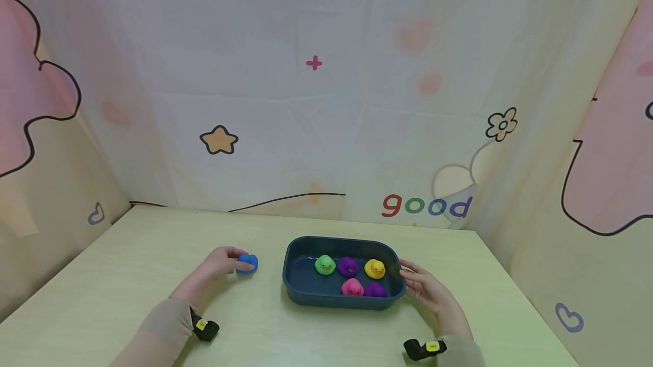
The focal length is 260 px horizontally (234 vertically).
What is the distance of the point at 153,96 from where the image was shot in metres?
0.603

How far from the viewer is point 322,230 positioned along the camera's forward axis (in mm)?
727

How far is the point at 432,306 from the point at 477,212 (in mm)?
394

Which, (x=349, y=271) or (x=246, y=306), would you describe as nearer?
(x=246, y=306)

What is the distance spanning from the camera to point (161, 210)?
29.22 inches

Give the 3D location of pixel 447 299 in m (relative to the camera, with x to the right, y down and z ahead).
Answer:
(0.229, 0.235, 0.478)

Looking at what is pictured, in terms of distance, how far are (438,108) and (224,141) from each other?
1.742 ft

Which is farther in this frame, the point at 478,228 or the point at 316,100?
the point at 478,228

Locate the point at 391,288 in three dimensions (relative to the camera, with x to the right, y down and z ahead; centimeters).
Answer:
(14.7, 24.8, 56.1)

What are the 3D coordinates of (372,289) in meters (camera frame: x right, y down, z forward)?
(0.105, 0.242, 0.543)

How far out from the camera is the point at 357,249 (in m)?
0.633

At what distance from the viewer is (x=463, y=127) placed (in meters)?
0.652

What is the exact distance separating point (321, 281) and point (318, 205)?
0.820ft

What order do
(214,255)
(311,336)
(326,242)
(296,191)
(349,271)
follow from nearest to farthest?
(311,336), (214,255), (349,271), (326,242), (296,191)

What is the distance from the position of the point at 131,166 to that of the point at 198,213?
215mm

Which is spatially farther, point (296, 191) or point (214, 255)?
point (296, 191)

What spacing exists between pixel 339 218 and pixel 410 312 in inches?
13.00

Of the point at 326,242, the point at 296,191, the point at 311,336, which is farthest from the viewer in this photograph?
the point at 296,191

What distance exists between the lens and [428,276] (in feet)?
1.698

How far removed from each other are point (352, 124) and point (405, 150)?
160 mm

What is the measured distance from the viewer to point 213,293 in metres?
0.501

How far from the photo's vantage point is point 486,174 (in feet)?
2.323

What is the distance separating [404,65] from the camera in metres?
0.593
